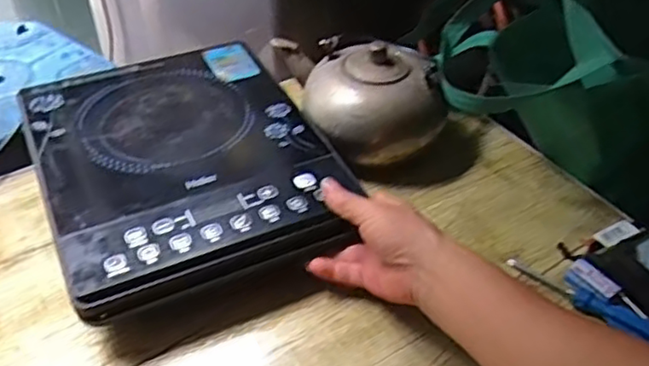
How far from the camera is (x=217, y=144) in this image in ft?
2.241

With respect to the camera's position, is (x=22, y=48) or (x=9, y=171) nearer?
(x=9, y=171)

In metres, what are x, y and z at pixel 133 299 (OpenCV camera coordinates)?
(-0.162, 0.100, 0.553)

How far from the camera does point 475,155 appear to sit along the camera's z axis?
768 mm

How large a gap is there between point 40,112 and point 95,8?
1.611ft

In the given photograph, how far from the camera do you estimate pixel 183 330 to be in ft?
1.895

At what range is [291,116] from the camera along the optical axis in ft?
2.370

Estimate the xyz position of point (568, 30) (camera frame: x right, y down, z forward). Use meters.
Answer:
(0.264, -0.166, 0.680)

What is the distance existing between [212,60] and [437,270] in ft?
1.490

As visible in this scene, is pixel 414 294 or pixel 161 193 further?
pixel 161 193

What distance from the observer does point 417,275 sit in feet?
1.654

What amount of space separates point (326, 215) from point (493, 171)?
26.3 centimetres

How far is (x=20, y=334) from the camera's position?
23.26 inches

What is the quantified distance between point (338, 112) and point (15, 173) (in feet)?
1.231

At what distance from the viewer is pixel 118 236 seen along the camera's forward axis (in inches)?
22.77

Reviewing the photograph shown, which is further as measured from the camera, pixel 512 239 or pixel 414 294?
pixel 512 239

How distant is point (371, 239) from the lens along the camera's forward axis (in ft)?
1.774

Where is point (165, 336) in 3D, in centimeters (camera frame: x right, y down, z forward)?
(-14.0, 13.6, 57.3)

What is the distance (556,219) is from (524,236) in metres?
0.047

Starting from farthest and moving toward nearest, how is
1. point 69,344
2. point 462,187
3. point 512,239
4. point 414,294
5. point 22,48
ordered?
1. point 22,48
2. point 462,187
3. point 512,239
4. point 69,344
5. point 414,294

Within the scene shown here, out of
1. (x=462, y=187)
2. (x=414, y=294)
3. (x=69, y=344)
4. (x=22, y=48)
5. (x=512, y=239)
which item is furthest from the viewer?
(x=22, y=48)

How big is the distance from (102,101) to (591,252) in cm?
56.0

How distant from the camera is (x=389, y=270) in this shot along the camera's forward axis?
54.1 centimetres
